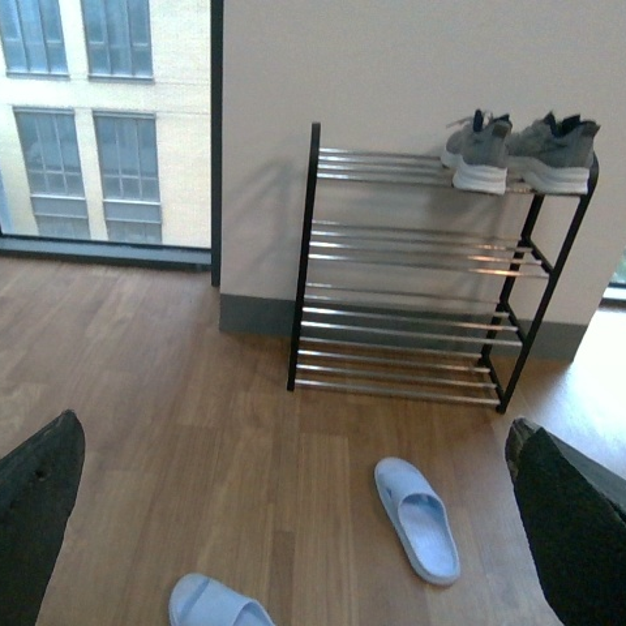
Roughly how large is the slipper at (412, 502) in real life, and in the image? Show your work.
Physical size ≈ 22.1 cm
Edges: (391, 458), (450, 583)
Size in the image = √((450 − 391)² + (583 − 458)²) = 138 px
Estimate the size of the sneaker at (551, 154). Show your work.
Physical size ≈ 11.3 cm
Edges: (548, 192), (555, 117)
Size in the image = √((555 − 548)² + (192 − 117)²) = 75 px
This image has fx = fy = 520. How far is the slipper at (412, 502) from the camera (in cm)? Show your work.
Distance from the camera = focal length × physical size ÷ size in the image = 520 × 22.1 ÷ 138 = 83.3 cm
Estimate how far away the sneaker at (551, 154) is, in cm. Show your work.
Distance from the camera = focal length × physical size ÷ size in the image = 520 × 11.3 ÷ 75 = 78.3 cm
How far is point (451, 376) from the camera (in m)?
1.205
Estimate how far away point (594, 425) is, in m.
1.082
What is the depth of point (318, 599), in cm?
76.8
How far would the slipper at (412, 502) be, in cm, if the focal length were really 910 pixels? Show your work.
Distance from the camera = focal length × physical size ÷ size in the image = 910 × 22.1 ÷ 138 = 145.7 cm
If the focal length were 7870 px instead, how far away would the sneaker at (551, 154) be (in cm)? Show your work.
Distance from the camera = focal length × physical size ÷ size in the image = 7870 × 11.3 ÷ 75 = 1185.7 cm
